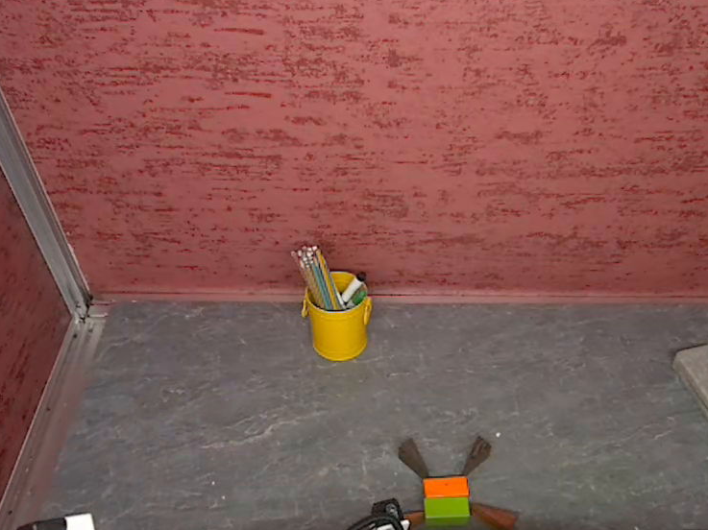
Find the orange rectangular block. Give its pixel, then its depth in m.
(434, 487), 0.972 m
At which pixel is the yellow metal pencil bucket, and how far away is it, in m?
(339, 335), 1.119 m
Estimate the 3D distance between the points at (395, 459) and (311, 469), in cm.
12.4
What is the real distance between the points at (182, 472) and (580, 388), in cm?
63.1
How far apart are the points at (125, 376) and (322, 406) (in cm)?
32.8
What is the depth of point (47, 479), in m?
1.02
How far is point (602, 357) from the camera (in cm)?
116.2
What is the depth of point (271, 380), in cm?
112.5
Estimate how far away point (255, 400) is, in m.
1.10
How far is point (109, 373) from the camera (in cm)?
113.5
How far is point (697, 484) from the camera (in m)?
1.01
